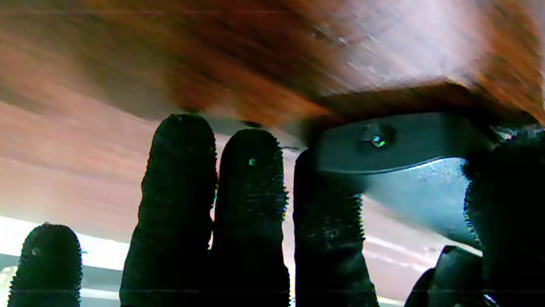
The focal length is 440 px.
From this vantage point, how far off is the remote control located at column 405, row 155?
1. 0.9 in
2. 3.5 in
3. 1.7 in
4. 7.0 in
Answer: 2.
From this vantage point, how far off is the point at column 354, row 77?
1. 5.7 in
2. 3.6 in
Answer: 2.
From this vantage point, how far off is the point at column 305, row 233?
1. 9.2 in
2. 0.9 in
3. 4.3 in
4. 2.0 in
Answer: 3.
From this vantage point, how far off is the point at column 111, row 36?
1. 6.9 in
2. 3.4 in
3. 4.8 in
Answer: 2.
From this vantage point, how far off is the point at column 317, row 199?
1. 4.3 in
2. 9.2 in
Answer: 1.
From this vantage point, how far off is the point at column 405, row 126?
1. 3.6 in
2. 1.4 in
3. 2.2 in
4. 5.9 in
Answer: 1.
